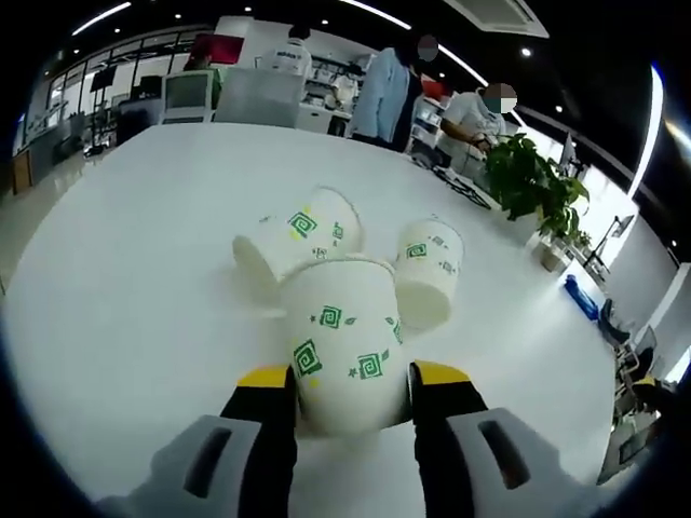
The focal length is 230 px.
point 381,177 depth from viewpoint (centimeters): 50.7
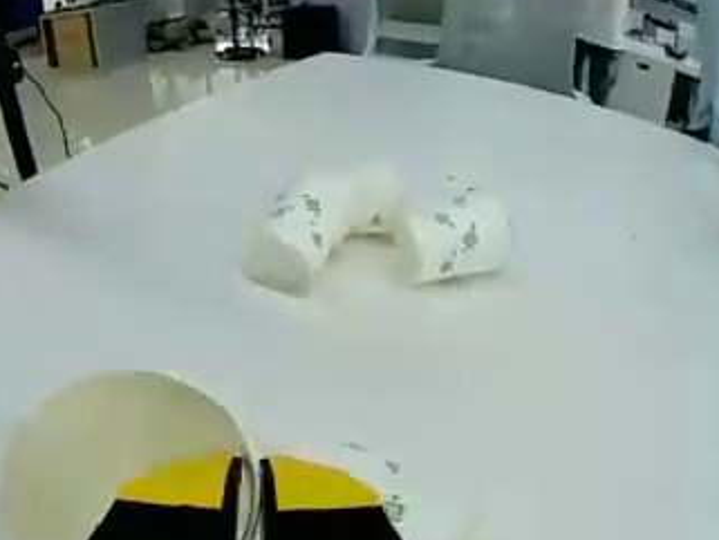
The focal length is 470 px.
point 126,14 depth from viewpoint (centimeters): 396.3
